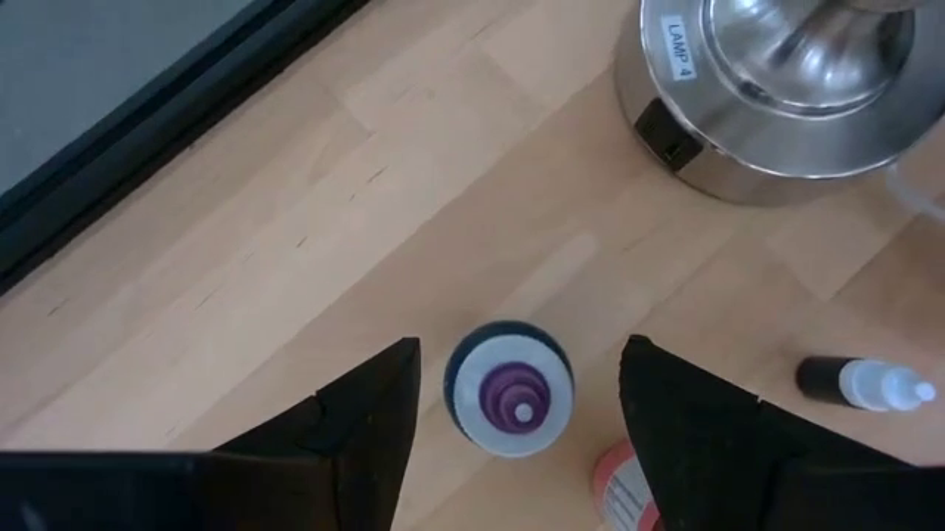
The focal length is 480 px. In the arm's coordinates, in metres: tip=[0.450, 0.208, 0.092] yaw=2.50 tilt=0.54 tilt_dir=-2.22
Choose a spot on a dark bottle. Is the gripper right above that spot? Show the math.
Dark bottle: at (866, 385)
Where the gripper would land: (520, 353)
Error right in the image ≈ 0.125 m
Error up in the image ≈ -0.010 m
Image right, in the arm's axes = (cos(yaw), sin(yaw)) = (cos(2.50), sin(2.50)) = (-0.801, 0.598)
Image up, in the arm's axes = (-sin(yaw), cos(yaw)) = (-0.598, -0.801)
Move = error right × image right + error up × image up = 0.125 × (-0.801, 0.598) + (-0.010) × (-0.598, -0.801) = (-0.094, 0.083) m
Target = tip + move = (0.450, 0.208) + (-0.094, 0.083) = (0.356, 0.291) m
Length of the move = √((-0.094)² + 0.083²) = 0.125 m
Lined up (within 0.02 m)? 0.125 ≥ 0.02, so no
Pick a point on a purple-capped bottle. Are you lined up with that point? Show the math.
Purple-capped bottle: at (514, 401)
Where the gripper would land: (520, 353)
Error right in the image ≈ -0.002 m
Error up in the image ≈ -0.010 m
Image right, in the arm's axes = (cos(yaw), sin(yaw)) = (cos(2.50), sin(2.50)) = (-0.801, 0.598)
Image up, in the arm's axes = (-sin(yaw), cos(yaw)) = (-0.598, -0.801)
Move = error right × image right + error up × image up = -0.002 × (-0.801, 0.598) + (-0.010) × (-0.598, -0.801) = (0.008, 0.007) m
Target = tip + move = (0.450, 0.208) + (0.008, 0.007) = (0.458, 0.215) m
Length of the move = √(0.008² + 0.007²) = 0.011 m
Lined up (within 0.02 m)? 0.011 < 0.02, so yes
